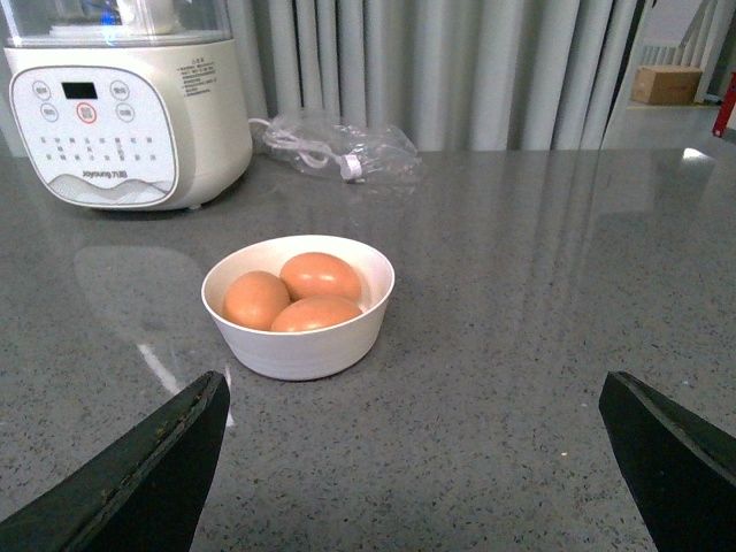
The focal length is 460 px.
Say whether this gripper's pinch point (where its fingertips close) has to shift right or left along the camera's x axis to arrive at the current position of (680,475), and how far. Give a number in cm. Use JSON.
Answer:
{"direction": "right", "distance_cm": 4.5}

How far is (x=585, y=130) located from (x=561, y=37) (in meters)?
0.147

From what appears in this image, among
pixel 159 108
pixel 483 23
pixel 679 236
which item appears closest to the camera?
pixel 159 108

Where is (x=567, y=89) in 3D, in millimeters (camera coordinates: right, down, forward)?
(296, -288, 679)

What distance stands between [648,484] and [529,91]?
0.719 metres

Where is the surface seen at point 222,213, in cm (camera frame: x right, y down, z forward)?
(-15.9, -7.4, 49.5)

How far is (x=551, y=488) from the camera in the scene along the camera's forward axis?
0.208 meters

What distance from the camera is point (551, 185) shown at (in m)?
0.563

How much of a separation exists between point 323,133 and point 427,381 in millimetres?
430

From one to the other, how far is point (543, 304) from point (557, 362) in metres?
0.067

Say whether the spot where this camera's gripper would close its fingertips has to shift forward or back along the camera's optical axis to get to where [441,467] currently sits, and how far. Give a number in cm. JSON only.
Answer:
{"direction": "forward", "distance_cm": 11.8}

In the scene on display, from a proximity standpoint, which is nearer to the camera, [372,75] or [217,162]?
[217,162]

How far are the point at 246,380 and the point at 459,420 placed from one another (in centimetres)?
12.5

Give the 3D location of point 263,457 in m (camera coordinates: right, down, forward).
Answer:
(-0.052, 0.086, 0.225)

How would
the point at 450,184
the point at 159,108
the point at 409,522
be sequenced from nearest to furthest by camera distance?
the point at 409,522
the point at 159,108
the point at 450,184

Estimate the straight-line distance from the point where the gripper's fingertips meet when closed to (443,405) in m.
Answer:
0.162

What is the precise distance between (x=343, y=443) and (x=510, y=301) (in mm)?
174

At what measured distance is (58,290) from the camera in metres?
0.363

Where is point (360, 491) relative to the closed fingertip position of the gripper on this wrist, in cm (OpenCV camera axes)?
(-1.2, 7.4, 10.8)

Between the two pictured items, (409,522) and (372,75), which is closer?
(409,522)

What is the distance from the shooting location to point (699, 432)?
7.7cm

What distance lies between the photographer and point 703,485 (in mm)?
73

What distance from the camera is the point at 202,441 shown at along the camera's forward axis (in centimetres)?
8.9

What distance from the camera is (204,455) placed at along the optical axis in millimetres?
89

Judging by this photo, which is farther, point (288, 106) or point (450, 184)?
point (288, 106)

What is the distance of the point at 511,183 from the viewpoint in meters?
0.574

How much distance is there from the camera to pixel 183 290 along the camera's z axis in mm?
360
